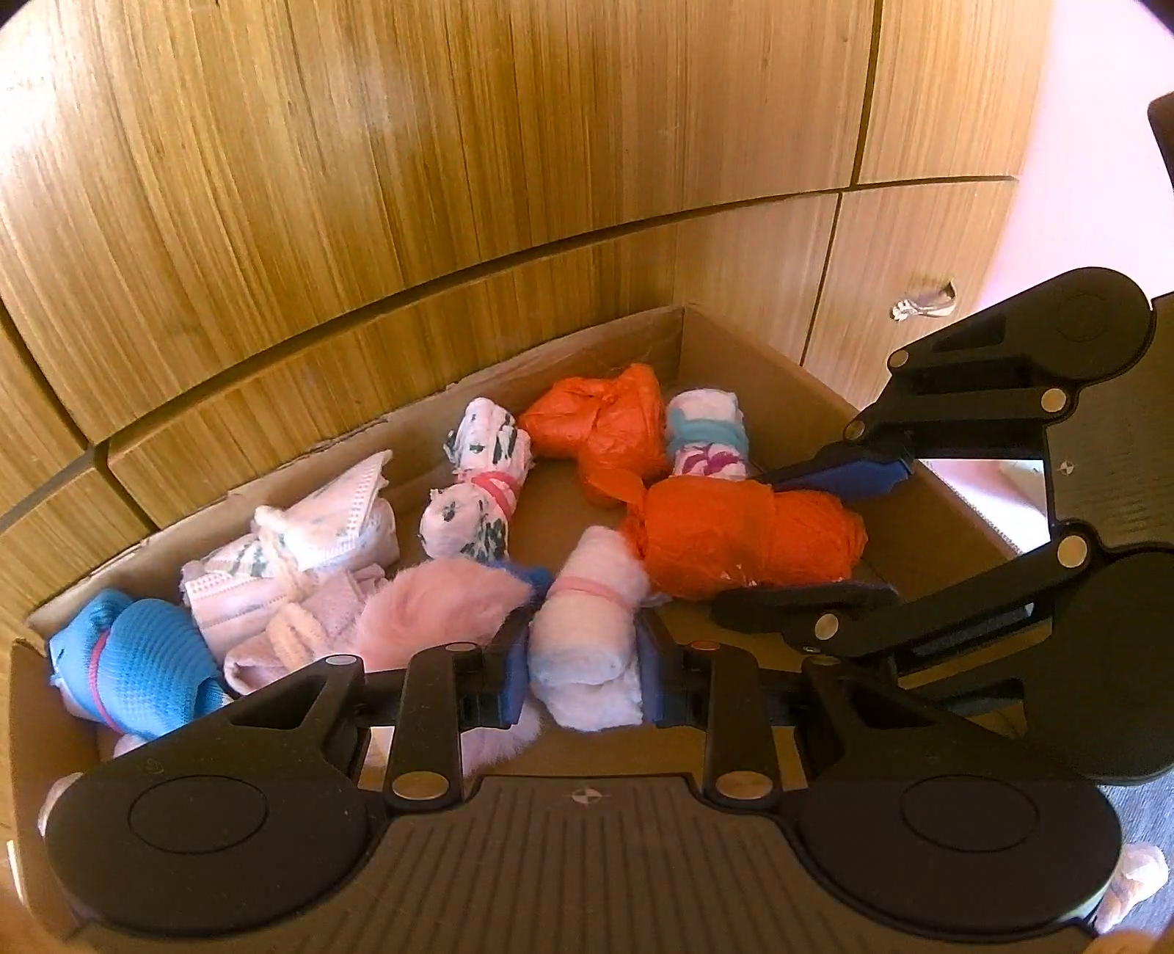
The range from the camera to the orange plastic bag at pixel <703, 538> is 0.150 meters.
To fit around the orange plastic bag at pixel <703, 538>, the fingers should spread 0.032 meters.
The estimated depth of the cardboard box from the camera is 0.186 meters.
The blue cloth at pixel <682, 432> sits 0.187 meters from the camera.
